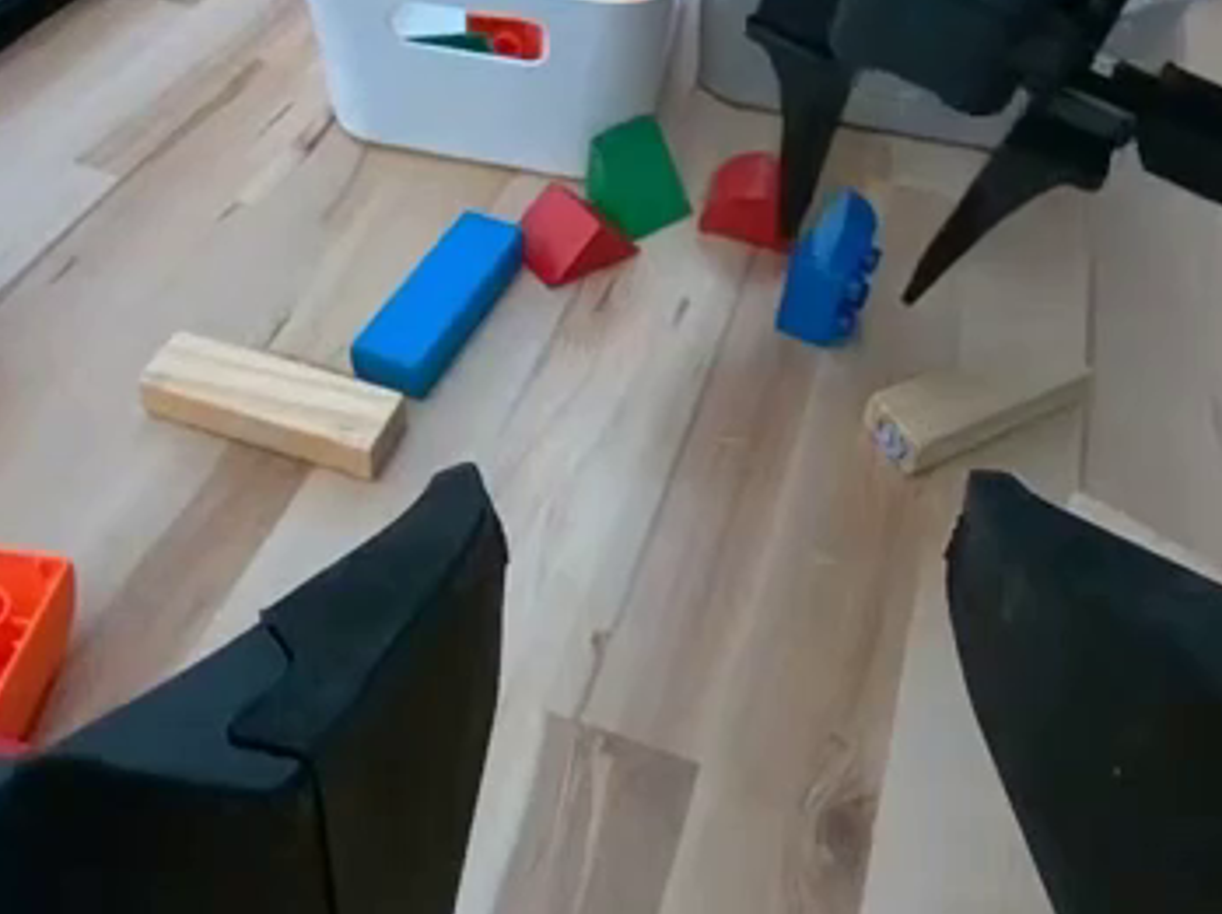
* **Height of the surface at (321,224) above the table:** 0.0 cm
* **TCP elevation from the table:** 18.1 cm
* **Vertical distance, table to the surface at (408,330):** 1.5 cm
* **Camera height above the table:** 27.0 cm
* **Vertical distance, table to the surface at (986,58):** 13.7 cm
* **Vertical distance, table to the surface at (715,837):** 0.0 cm
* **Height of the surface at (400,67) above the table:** 4.0 cm
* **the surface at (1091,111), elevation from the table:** 10.8 cm
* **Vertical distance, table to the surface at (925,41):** 13.6 cm
